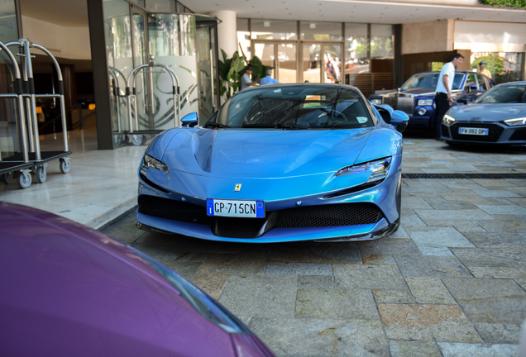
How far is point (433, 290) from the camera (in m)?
2.389
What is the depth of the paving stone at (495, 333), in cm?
194.2
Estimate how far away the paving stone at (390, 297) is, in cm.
233.4
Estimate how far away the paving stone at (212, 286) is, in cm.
253.5
